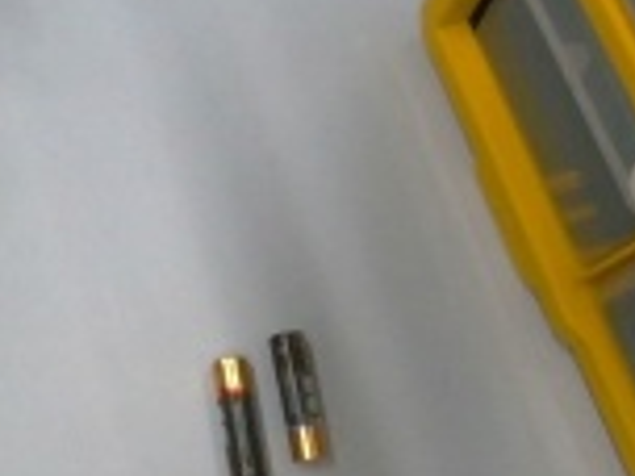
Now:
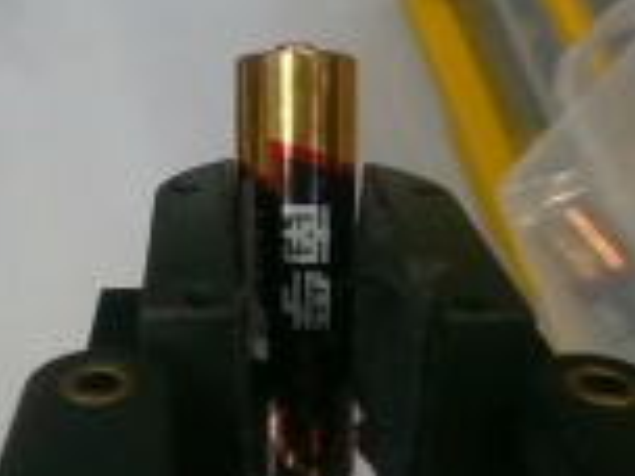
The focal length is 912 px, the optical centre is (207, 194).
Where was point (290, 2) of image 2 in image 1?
[311, 35]
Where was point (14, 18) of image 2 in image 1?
[26, 43]
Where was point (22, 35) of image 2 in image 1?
[34, 60]
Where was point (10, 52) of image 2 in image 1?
[21, 77]
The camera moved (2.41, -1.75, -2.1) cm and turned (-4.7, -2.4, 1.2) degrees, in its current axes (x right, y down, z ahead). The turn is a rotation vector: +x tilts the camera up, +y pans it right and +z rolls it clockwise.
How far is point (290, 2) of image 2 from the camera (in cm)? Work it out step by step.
In image 1: (311, 35)
Lens distortion: small
Corrected for the turn = (311, 35) rotated by (4.7, 2.4, -1.2) degrees = (348, -47)
Parallax in x = 348 - 290 = 58 px
Pixels from centre = 348 - 207 = 141 px
Depth = (focal length · move right - pixels from centre · move ahead) / parallax = (912 · 2.41 - 141 · (-2.1)) / 58 = (2197.92 - (-296.1)) / 58 = 2494.02 / 58 = 43.0 cm
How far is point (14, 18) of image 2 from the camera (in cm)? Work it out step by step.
In image 1: (26, 43)
Lens distortion: small
Corrected for the turn = (26, 43) rotated by (4.7, 2.4, -1.2) degrees = (59, -30)
Parallax in y = -30 - 18 = -48 px
Pixels from centre = -30 - 194 = -224 px
Depth = (focal length · move down - pixels from centre · move ahead) / parallax = (912 · (-1.75) - (-224) · (-2.1)) / (-48) = (-1596 - 470.4) / (-48) = -2066.4 / (-48) = 43.1 cm
